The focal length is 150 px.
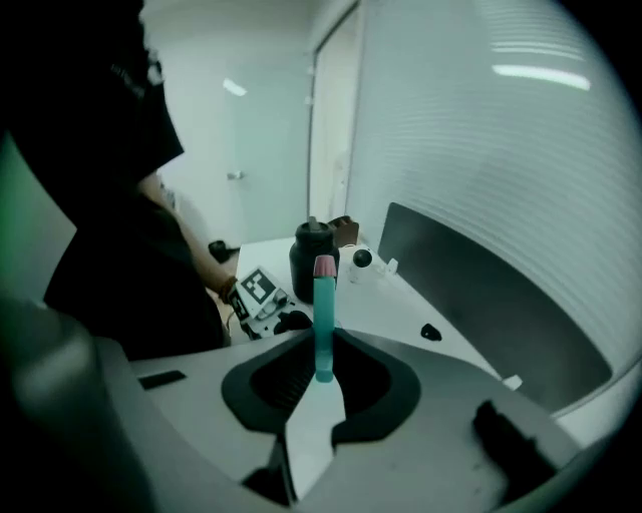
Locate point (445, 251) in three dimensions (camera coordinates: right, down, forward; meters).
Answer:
(0.338, -0.012, 0.349)

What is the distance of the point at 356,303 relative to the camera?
448mm

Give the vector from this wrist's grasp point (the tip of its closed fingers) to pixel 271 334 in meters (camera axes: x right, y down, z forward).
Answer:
(-0.084, 0.085, 0.137)

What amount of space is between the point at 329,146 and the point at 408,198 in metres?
1.34

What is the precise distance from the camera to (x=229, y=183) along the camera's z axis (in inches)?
52.36

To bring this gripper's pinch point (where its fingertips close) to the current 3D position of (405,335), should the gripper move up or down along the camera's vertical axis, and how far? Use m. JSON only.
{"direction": "down", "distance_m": 0.160}

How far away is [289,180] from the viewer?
57.25 inches

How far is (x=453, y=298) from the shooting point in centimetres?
34.1

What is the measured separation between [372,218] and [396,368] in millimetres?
711

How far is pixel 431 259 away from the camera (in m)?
0.40

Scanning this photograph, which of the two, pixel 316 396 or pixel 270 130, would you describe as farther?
pixel 270 130

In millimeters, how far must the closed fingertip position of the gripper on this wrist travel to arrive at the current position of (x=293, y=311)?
209

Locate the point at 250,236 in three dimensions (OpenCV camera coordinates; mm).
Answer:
(-883, -238, 1732)

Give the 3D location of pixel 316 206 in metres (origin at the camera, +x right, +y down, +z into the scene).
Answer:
(-0.077, -0.604, 1.788)

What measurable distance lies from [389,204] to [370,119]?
1.374 ft

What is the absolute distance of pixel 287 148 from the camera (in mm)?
1258

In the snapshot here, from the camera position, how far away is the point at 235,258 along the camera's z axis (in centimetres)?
186.6

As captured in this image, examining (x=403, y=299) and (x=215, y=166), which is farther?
(x=215, y=166)

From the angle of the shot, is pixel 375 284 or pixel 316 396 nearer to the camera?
pixel 316 396

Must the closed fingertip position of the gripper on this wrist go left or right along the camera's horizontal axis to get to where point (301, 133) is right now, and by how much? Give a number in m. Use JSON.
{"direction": "left", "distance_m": 0.195}

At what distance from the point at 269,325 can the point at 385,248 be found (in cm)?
51.2

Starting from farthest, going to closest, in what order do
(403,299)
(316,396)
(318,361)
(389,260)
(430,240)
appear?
(389,260) > (403,299) > (430,240) > (316,396) > (318,361)

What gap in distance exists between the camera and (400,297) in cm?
46.6

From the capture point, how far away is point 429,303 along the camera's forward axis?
428 mm

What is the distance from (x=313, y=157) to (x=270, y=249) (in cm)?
118.2

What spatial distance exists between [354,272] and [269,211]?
1.42 m

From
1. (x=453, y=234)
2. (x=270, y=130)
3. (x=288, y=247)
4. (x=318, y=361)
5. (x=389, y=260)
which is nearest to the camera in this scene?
(x=318, y=361)
